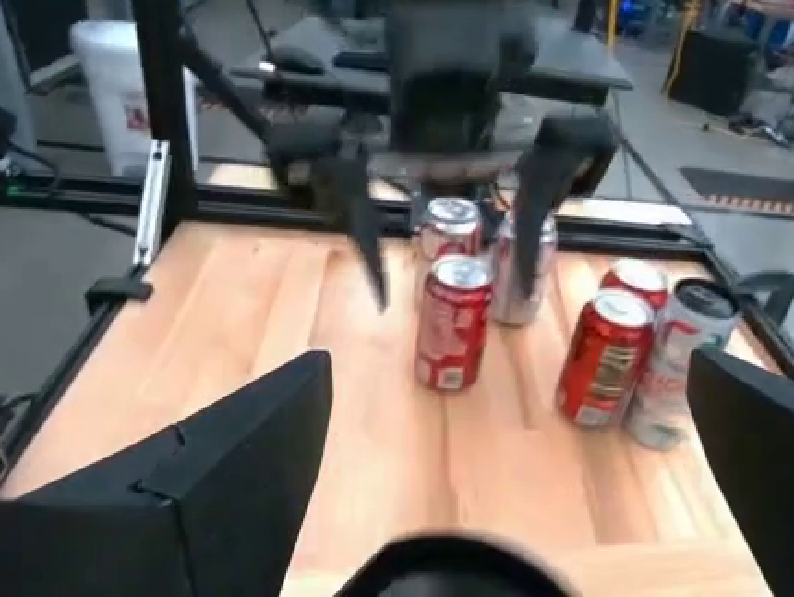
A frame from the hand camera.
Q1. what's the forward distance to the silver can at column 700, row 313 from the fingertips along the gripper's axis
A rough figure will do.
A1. About 34 centimeters.

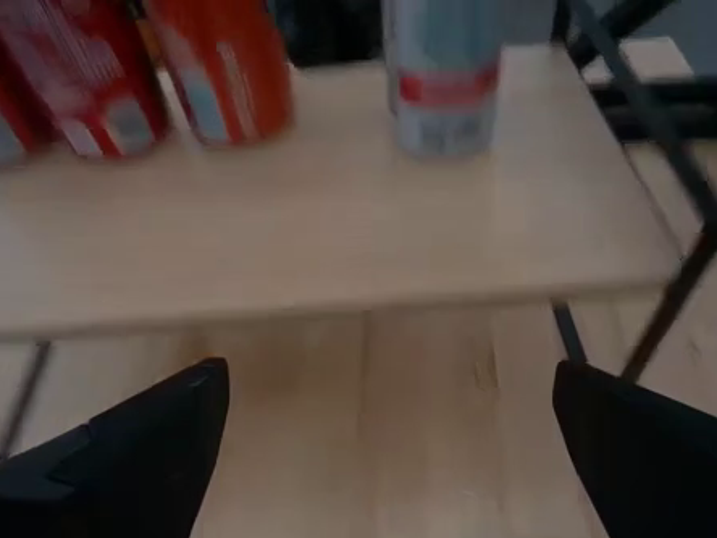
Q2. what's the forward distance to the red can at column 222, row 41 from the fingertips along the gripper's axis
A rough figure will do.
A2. About 18 centimeters.

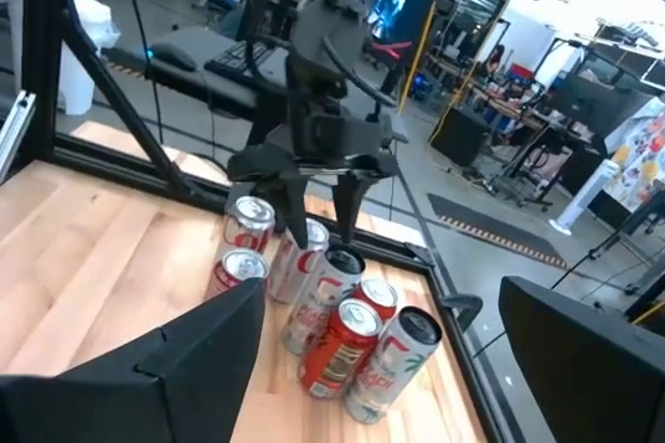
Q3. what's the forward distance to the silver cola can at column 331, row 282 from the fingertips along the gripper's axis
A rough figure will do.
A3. About 33 centimeters.

